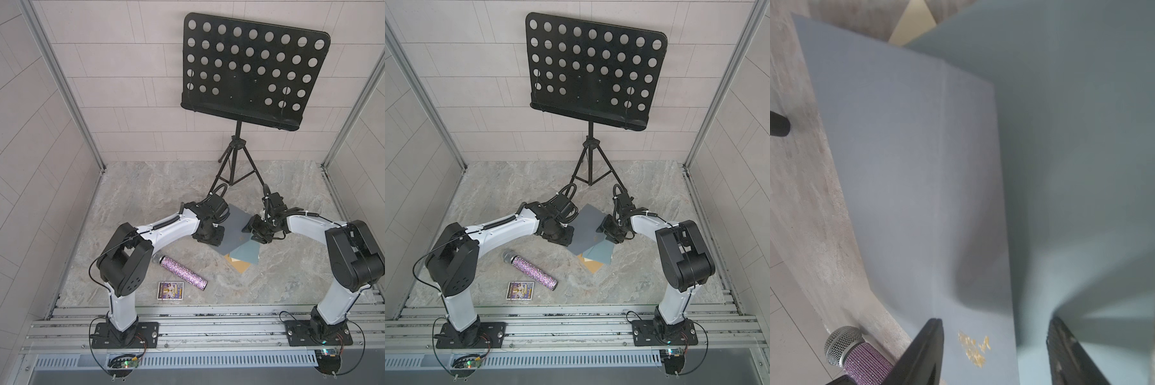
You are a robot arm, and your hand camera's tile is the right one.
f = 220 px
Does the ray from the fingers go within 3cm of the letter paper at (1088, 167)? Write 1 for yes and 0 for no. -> 0
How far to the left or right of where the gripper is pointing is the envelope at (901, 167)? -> Looks like 45mm to the left.
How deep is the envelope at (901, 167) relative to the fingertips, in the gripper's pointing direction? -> 36mm ahead.
